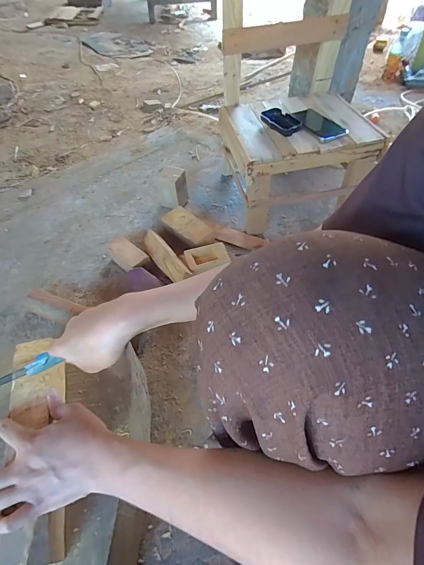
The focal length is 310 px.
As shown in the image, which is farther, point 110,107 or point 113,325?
point 110,107

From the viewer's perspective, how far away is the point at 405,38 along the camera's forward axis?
1551mm

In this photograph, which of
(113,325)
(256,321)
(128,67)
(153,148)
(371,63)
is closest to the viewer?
(256,321)

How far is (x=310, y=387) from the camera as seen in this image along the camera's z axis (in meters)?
0.13

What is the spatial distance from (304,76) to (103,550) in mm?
1185

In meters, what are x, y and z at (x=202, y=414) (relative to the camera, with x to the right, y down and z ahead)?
(-0.017, 0.236, 0.574)

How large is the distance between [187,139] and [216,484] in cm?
121.3

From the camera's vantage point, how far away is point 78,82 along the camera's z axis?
5.478ft

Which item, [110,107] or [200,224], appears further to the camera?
[110,107]

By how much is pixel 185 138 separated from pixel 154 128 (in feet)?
0.53

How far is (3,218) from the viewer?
94.1 cm

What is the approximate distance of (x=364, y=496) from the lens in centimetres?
18.0

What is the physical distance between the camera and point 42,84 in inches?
66.92

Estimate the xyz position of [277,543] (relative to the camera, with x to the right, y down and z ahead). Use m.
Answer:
(0.037, 0.149, 0.188)

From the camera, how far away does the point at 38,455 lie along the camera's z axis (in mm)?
316

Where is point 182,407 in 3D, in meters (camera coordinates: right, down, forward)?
(-0.055, 0.227, 0.580)

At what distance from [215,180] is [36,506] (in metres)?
0.92

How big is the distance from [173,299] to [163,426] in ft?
1.12

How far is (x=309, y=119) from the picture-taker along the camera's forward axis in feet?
2.71

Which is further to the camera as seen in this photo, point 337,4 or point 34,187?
point 34,187

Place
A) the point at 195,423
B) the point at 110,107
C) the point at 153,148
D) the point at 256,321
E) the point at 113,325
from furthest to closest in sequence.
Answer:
the point at 110,107
the point at 153,148
the point at 195,423
the point at 113,325
the point at 256,321

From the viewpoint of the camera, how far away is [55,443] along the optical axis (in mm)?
317

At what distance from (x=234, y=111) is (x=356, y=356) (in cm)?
84.9
